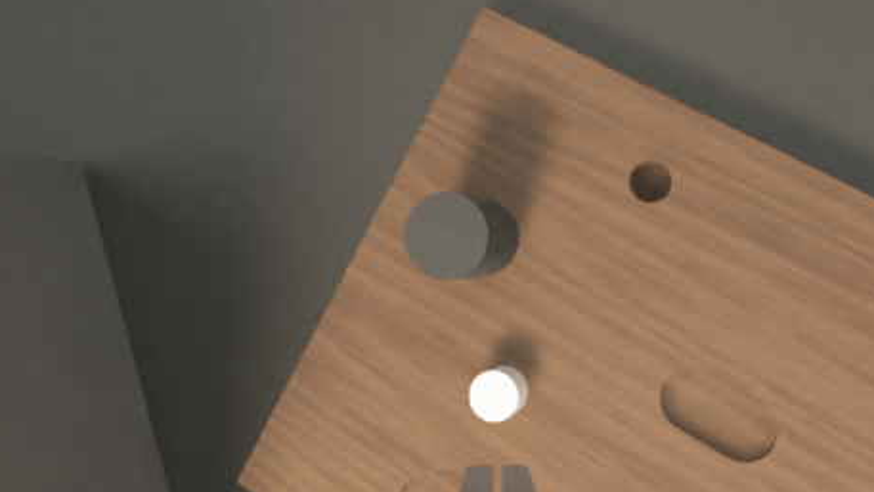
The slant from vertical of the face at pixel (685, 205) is 90 degrees.
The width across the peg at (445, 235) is 2.0 centimetres.
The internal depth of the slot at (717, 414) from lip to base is 0.3 centimetres.
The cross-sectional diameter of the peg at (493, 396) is 1.2 centimetres.
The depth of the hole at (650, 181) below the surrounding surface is 0.8 centimetres.
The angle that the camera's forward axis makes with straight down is 19 degrees.
